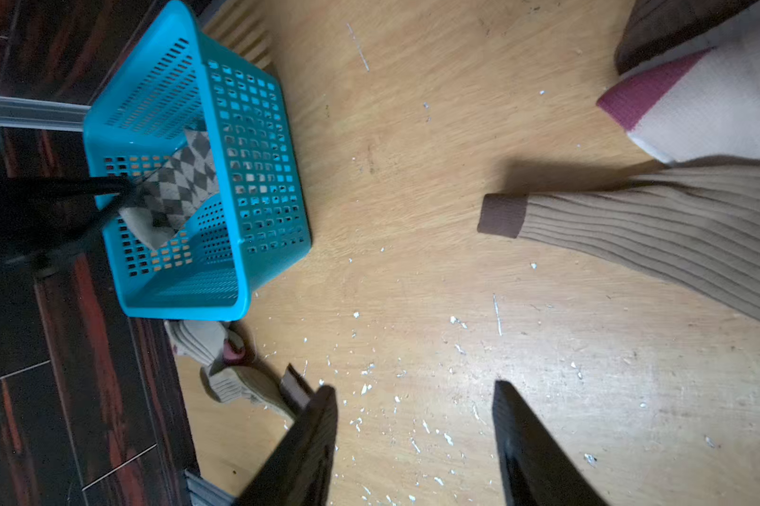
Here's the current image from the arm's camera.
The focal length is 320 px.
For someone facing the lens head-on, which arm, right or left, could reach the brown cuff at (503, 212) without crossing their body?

Left

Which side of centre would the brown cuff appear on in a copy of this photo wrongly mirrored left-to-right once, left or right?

Left

